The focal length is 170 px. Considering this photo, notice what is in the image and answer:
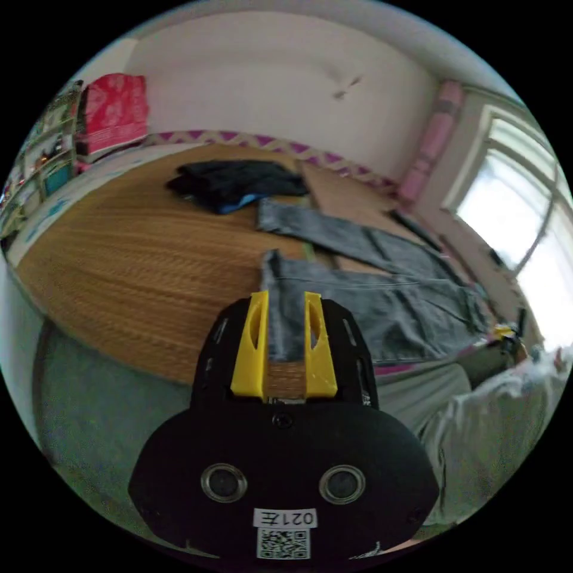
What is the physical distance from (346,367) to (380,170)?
2.65 meters

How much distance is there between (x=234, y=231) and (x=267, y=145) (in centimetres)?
196.3

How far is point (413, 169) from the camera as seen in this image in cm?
145.4

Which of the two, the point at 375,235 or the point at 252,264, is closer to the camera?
the point at 252,264

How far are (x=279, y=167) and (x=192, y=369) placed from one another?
2.117ft

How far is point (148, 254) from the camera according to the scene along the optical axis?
0.807ft

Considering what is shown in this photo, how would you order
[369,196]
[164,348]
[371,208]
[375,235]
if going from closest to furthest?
1. [164,348]
2. [375,235]
3. [371,208]
4. [369,196]

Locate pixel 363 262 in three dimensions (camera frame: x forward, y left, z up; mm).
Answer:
(441, -204, 79)

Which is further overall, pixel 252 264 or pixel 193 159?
pixel 193 159

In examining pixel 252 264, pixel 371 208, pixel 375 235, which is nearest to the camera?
pixel 252 264

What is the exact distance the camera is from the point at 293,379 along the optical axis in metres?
0.20

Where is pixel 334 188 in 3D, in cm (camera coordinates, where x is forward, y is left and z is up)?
(97.6, -29.0, 67.1)

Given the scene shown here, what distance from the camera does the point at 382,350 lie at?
0.27m

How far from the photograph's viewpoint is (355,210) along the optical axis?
29.72 inches

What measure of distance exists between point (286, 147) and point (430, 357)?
227.5 centimetres

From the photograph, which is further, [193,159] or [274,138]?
[274,138]

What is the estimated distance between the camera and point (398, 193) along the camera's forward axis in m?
1.73

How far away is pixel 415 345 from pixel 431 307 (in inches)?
8.45

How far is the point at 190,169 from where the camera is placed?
34.6cm

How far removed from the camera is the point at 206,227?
0.34 metres

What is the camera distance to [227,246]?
318 mm

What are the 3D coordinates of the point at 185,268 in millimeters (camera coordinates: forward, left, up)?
(255, 179, 38)

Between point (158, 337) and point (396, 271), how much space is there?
1.939 ft
